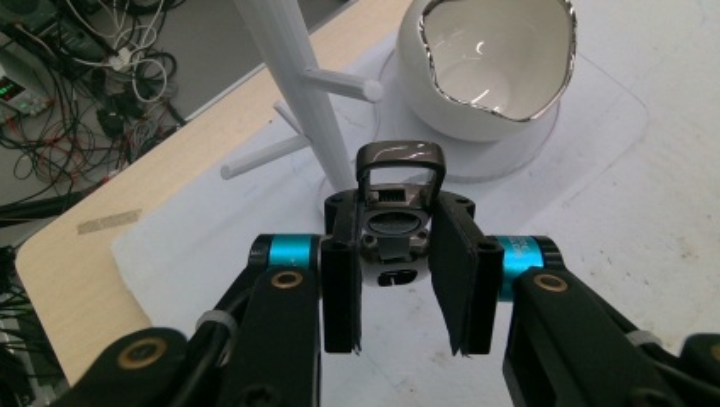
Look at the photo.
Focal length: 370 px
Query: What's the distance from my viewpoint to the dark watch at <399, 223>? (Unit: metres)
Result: I'd say 0.116 m.
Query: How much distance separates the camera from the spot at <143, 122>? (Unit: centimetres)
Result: Roughly 114.1 cm.
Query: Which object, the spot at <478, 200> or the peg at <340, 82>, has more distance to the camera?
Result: The spot at <478, 200> is further away.
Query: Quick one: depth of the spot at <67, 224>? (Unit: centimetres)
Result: About 37.1 cm from the camera.
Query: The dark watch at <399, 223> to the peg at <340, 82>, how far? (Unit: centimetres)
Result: Roughly 5.5 cm.
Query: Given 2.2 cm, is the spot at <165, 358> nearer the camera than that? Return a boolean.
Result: false
